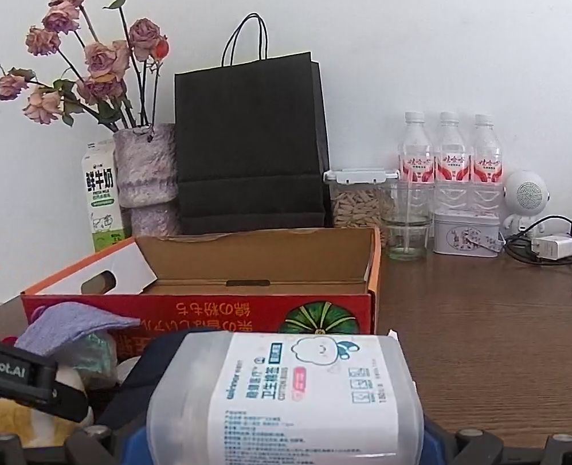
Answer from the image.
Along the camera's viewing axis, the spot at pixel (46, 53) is 0.675 m out.
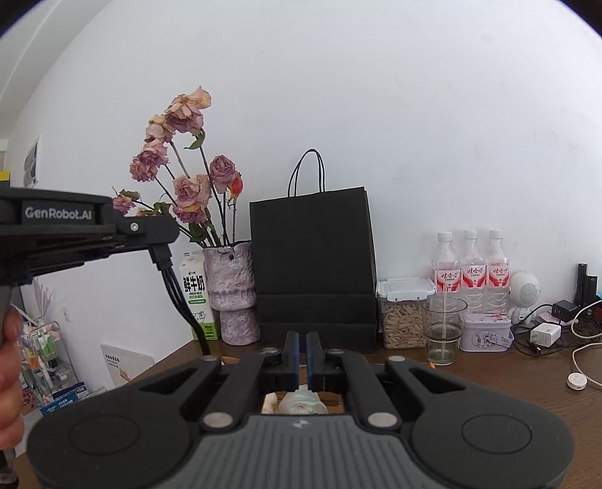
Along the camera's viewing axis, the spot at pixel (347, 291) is 0.545 m out.
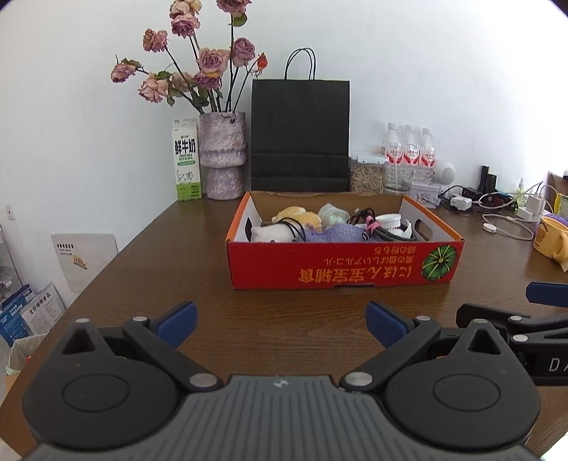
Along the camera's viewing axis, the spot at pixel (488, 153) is 0.736 m out.
